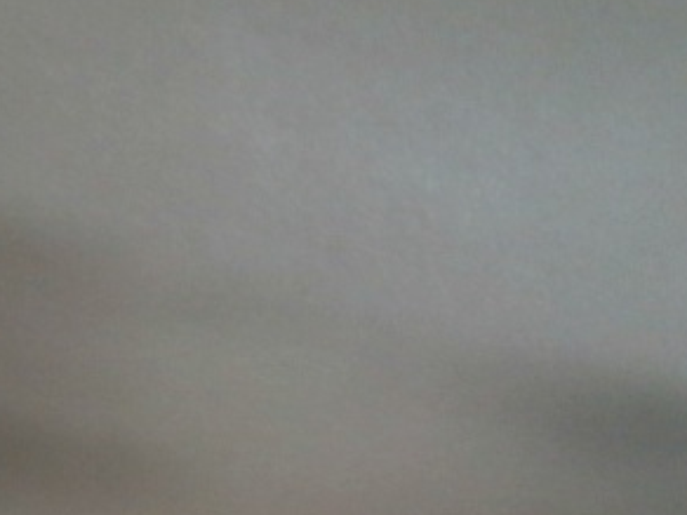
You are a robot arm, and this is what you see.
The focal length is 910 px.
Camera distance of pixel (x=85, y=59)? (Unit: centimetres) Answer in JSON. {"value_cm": 35.5}
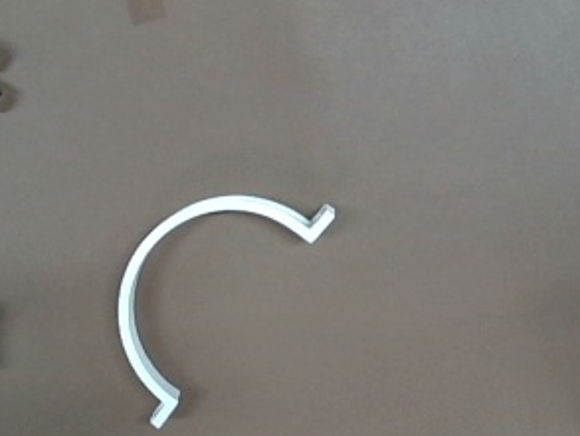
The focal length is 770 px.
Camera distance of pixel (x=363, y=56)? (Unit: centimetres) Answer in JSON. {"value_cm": 53.3}
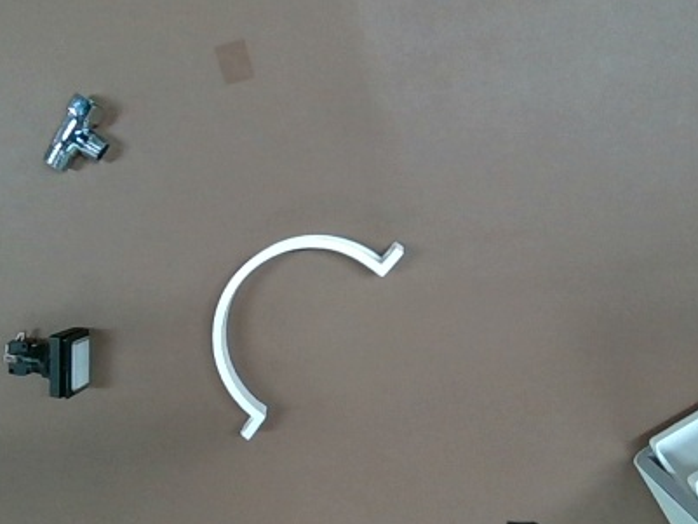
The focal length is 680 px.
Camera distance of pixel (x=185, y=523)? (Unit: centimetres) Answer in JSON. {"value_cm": 56.8}
